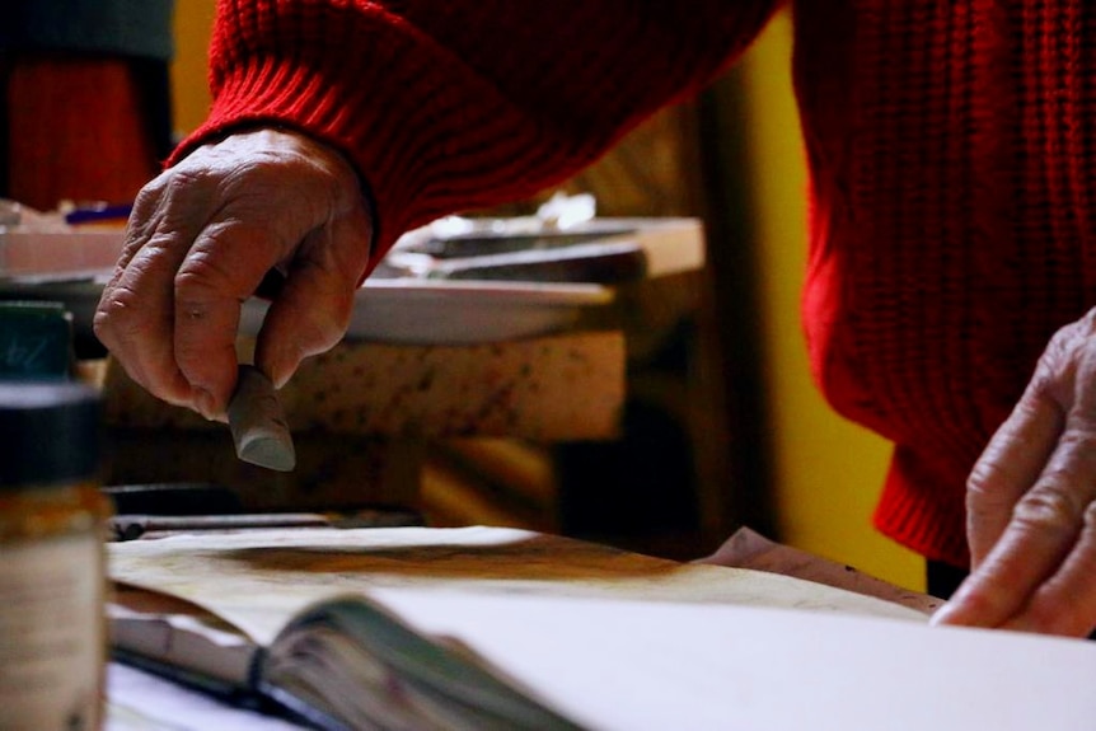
How far into the scene is the piece of chalk at column 260, row 422, counting from the camera? I need it in inches. No need to be exact.
The z-distance from the camera to the piece of chalk at column 260, row 422 is 36 inches.
How much distance separates the camera from the book page at column 439, row 560? I need it in inches. No need to be exact.
The z-distance from the camera to the book page at column 439, row 560 is 36 inches.
Measure the straight-line distance from the piece of chalk at column 260, row 422 to the book page at column 439, row 560. I need it in inches. No need to be exact.
The vector from the piece of chalk at column 260, row 422 to the book page at column 439, row 560 has a length of 4 inches.
From the camera, how far is the spot at column 884, row 83? I need it in inches. No need to be exact.
From where the picture was taken, the spot at column 884, row 83 is about 44 inches away.
